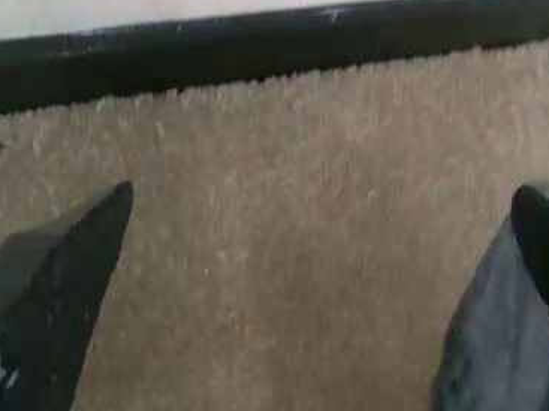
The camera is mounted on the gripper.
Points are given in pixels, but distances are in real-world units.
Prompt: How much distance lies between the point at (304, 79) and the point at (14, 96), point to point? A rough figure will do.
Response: 20 cm.

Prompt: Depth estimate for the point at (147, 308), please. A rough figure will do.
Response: 30 cm.

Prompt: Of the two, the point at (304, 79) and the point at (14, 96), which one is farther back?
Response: The point at (304, 79).

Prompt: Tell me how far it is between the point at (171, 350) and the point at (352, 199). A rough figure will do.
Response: 15 cm.

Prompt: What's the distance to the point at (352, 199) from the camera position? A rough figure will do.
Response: 35 cm.

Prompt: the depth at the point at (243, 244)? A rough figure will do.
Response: 33 cm.

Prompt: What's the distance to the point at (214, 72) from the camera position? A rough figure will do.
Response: 34 cm.

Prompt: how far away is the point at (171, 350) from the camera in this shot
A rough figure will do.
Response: 30 cm.

